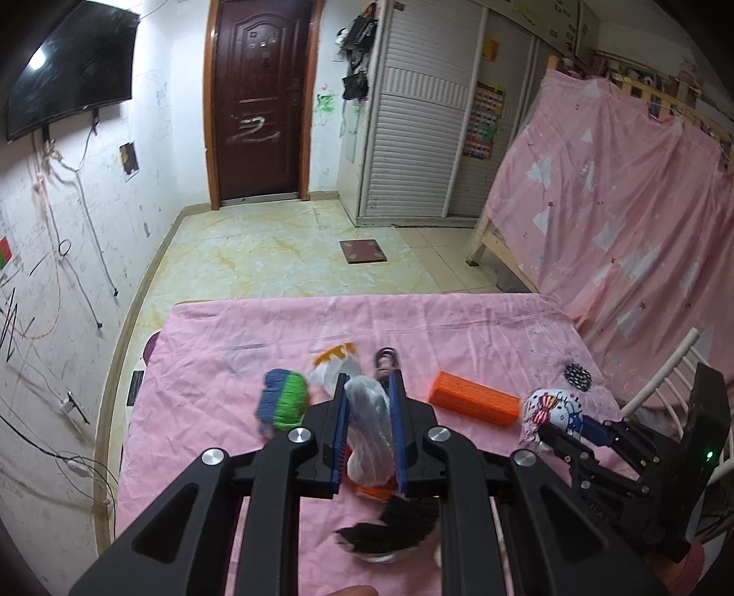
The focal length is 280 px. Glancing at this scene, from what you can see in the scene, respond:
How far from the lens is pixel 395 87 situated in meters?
1.377

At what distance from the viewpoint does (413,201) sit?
206.4cm

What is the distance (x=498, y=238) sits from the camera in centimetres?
158.9

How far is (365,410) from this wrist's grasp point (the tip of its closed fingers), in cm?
2.8

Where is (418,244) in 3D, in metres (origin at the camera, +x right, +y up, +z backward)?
(0.360, 0.503, -2.003)

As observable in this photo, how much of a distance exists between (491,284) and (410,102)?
1357 millimetres

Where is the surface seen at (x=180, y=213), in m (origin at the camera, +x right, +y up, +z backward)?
(-1.631, 0.863, -1.940)

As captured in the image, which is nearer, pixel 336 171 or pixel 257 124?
pixel 257 124

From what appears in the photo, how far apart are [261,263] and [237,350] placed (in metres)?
1.496

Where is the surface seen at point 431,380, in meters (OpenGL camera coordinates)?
(0.064, -0.069, -0.278)

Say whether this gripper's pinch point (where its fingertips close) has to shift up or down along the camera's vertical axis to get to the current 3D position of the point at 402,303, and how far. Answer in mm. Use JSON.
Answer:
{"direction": "up", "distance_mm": 46}

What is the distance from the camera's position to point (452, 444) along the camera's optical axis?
0.071 metres

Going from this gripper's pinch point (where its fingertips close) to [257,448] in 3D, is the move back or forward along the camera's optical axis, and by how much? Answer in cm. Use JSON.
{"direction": "forward", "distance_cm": 7.2}

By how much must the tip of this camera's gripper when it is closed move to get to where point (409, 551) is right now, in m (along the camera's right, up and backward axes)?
(0.028, -0.127, -0.008)

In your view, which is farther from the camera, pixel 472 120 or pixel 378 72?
pixel 472 120

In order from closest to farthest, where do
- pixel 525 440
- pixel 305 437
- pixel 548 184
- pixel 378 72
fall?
pixel 305 437
pixel 525 440
pixel 548 184
pixel 378 72

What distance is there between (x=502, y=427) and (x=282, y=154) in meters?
2.539

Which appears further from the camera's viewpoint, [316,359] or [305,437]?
[316,359]

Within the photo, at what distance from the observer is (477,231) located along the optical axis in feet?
5.680

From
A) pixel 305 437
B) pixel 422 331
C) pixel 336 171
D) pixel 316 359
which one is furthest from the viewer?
pixel 336 171

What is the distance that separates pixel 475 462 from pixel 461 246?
2205mm

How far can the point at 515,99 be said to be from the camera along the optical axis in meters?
1.589

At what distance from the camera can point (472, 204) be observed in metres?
2.272

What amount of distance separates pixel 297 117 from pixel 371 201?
1.042 m

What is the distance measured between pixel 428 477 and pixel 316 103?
2.482 m

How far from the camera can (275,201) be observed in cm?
230.4

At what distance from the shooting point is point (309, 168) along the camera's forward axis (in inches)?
86.29
